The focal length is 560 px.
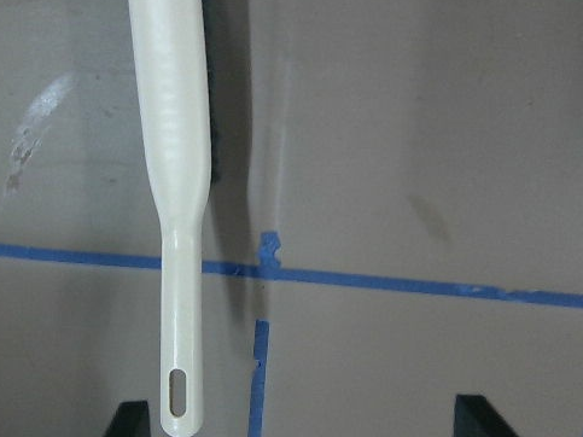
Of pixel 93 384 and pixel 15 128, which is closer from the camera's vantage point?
pixel 15 128

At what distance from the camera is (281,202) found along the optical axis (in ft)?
1.160

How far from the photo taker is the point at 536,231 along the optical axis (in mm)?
356

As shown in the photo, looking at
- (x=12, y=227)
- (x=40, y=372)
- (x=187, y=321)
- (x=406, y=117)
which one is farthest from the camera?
(x=40, y=372)

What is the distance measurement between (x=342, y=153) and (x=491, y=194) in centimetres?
9.4

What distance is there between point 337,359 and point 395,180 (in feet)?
0.430

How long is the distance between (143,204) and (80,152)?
51mm

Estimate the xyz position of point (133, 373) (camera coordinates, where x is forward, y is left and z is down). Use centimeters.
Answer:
(39.8, 11.3, 11.1)

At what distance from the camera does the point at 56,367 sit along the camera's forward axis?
0.399m

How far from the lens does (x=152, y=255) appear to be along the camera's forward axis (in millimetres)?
368

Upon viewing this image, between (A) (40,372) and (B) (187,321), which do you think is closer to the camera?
(B) (187,321)

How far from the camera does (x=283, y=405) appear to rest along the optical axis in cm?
40.3

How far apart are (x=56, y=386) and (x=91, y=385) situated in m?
0.027

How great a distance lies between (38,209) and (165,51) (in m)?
0.155

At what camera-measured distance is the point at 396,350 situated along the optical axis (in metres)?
0.386

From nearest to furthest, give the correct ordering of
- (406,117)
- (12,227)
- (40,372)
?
(406,117) < (12,227) < (40,372)

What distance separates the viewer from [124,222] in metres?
0.361

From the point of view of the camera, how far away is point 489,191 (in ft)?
1.144

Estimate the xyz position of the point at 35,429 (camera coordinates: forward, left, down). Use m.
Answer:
(0.417, 0.195, 0.161)

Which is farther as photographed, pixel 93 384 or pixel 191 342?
pixel 93 384

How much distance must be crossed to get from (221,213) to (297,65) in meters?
0.103

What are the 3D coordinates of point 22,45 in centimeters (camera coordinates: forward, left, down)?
(32.7, 16.1, -10.4)

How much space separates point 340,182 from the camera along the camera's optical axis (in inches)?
13.72
